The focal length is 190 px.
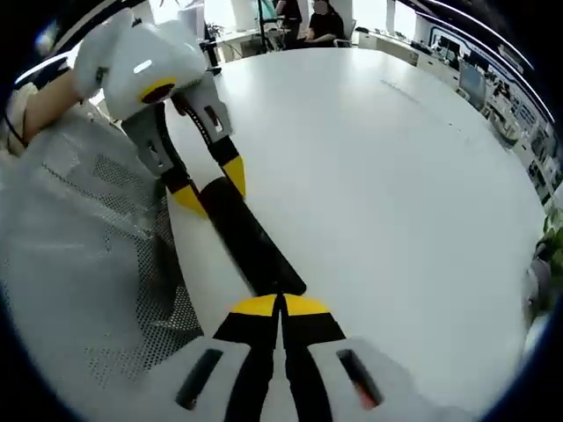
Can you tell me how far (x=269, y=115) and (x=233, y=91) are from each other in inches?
6.51

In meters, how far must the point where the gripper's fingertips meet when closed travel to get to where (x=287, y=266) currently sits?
0.020

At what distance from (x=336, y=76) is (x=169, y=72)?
459 mm

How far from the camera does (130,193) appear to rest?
0.188m

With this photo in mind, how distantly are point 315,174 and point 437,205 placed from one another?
0.547 feet

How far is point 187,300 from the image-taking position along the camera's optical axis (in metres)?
0.153

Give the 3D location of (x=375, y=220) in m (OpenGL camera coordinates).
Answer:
(0.098, -0.010, -0.172)

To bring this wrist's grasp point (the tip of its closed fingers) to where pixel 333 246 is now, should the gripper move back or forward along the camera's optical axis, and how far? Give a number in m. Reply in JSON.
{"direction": "forward", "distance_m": 0.035}

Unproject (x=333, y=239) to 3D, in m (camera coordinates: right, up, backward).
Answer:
(0.050, -0.027, -0.166)

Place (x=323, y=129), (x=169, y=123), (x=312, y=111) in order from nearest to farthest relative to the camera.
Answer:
(x=323, y=129) → (x=312, y=111) → (x=169, y=123)

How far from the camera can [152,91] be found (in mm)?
69

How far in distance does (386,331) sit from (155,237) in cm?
26.4

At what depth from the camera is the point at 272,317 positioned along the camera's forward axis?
0.077m

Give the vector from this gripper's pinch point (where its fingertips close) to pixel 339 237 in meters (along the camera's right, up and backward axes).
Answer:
(0.045, 0.029, -0.039)

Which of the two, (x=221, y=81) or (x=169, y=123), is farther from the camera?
(x=221, y=81)

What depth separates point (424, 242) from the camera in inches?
5.99

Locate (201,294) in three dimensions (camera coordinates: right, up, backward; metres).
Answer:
(-0.074, -0.079, -0.149)

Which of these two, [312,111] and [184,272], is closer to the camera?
[184,272]

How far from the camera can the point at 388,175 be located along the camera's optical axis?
19.8 centimetres

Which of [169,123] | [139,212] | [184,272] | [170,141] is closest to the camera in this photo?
[170,141]

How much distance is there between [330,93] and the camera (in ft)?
1.021

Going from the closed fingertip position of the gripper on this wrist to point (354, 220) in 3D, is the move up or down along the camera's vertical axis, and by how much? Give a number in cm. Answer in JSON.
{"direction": "up", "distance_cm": 4.6}

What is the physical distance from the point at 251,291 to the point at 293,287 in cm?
4.0

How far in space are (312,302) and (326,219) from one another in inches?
4.03

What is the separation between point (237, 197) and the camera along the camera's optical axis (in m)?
0.181

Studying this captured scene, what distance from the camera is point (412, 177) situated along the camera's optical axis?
7.64 inches
